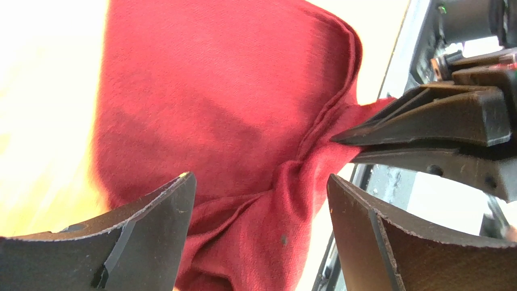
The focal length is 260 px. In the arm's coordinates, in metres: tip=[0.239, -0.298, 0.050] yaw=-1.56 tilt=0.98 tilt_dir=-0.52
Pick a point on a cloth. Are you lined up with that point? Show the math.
Cloth: pixel (227, 102)
Going straight down, the gripper lands at: (223, 170)
Gap right in the image ≈ 0.002 m
Gap up in the image ≈ 0.047 m
Image right, in the arm's axes = (cos(yaw), sin(yaw)) = (cos(-1.56), sin(-1.56)) = (0.011, -1.000)
Image up, in the arm's axes = (-sin(yaw), cos(yaw)) = (1.000, 0.011)
Move = gap right × image right + gap up × image up = 0.002 × (0.011, -1.000) + 0.047 × (1.000, 0.011) = (0.047, -0.001) m
Target = tip + move = (0.239, -0.298) + (0.047, -0.001) = (0.286, -0.299) m
Distance to move = √(0.047² + (-0.001)²) = 0.047 m
Lined up (within 0.02 m)? 0.047 ≥ 0.02, so no
